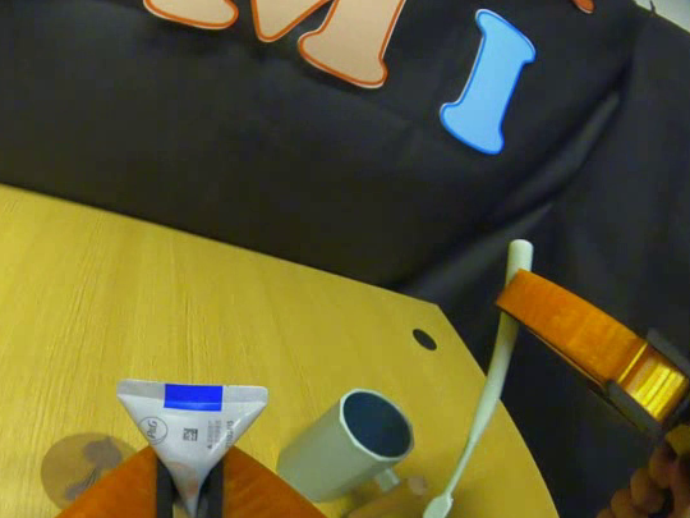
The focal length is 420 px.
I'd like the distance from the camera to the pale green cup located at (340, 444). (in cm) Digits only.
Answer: 26.1
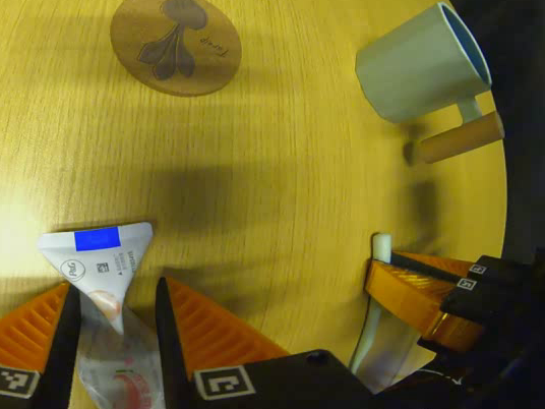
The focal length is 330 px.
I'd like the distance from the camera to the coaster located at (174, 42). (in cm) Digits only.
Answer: 15.4
